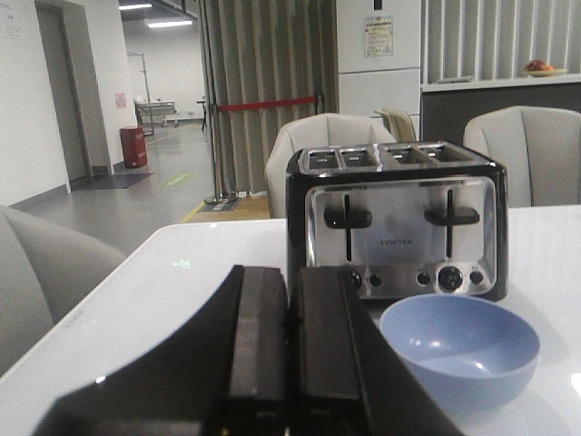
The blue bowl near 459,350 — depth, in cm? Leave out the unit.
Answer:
44.4
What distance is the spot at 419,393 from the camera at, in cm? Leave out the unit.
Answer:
7.2
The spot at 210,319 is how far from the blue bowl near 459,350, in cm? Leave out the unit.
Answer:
42.1
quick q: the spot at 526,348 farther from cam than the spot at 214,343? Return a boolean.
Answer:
True
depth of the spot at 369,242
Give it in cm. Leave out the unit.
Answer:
52.5
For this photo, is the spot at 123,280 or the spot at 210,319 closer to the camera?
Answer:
spot at 210,319
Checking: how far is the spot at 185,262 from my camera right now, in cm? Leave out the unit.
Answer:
75.0
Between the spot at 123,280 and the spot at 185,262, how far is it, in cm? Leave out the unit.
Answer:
10.1
